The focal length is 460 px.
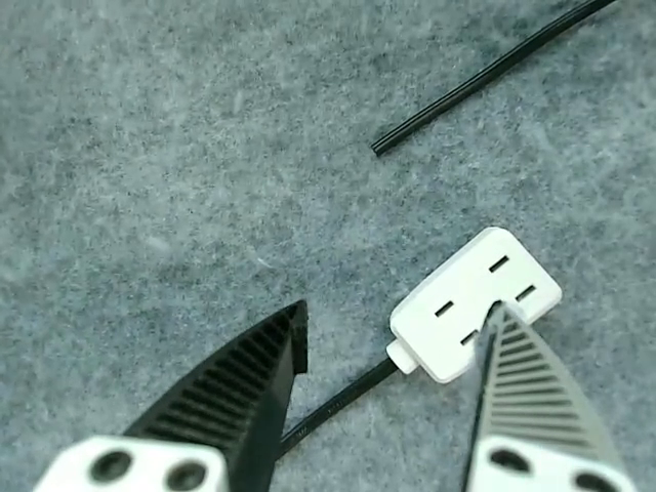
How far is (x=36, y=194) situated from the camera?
0.18 meters

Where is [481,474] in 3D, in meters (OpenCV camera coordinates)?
(0.024, 0.035, 0.072)

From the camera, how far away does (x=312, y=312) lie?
167 millimetres

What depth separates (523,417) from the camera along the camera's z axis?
85 millimetres

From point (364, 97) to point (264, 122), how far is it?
37 millimetres

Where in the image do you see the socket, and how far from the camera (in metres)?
(466,301), 0.142 metres

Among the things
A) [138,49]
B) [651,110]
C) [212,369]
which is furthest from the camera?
[138,49]

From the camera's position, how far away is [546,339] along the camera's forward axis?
15.8 centimetres

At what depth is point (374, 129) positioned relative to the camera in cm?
16.6

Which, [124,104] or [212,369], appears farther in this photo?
[124,104]

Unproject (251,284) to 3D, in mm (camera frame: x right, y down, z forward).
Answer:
(-28, 14, 170)

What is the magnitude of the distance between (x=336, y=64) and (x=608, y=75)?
0.304 feet

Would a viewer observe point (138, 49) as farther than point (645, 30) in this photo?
Yes

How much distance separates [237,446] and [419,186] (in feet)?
0.36

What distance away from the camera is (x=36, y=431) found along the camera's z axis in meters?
0.18

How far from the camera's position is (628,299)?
15.5 cm

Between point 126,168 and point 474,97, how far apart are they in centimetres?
13.0

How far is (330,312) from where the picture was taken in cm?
16.7
